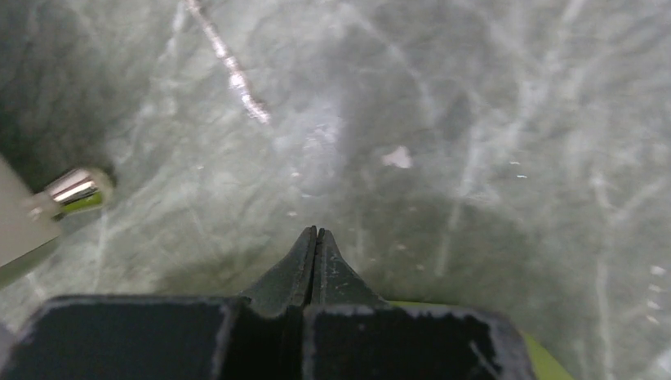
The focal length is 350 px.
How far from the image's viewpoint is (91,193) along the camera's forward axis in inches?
7.28

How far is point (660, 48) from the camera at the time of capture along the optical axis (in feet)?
0.441

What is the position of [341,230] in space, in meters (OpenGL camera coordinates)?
(0.003, -0.022, -0.187)

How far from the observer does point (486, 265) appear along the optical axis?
181 mm

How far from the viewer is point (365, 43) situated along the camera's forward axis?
0.495ft

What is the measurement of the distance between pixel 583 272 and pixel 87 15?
27.2cm

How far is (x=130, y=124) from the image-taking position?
0.604 ft

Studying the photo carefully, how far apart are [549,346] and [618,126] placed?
0.403 ft

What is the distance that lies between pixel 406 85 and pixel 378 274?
10.1cm

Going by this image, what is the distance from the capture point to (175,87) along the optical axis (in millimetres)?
172

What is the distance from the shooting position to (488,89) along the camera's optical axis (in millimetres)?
149

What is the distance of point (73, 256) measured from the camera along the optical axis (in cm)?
22.8

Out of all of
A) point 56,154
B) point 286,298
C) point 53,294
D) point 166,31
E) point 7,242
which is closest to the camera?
point 286,298

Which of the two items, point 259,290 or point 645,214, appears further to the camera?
point 645,214

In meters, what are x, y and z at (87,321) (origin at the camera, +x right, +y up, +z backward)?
(-0.023, -0.012, -0.032)

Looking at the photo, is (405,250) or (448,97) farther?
(405,250)

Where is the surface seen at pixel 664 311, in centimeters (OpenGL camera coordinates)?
(16.5, -6.1, -17.5)

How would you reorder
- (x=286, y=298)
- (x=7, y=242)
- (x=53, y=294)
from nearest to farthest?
1. (x=286, y=298)
2. (x=7, y=242)
3. (x=53, y=294)

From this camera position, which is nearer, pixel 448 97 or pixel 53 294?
pixel 448 97

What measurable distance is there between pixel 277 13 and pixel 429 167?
0.317 ft

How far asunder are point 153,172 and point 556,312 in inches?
9.06

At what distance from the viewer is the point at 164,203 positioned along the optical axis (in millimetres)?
200

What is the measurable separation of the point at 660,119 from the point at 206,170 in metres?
0.207
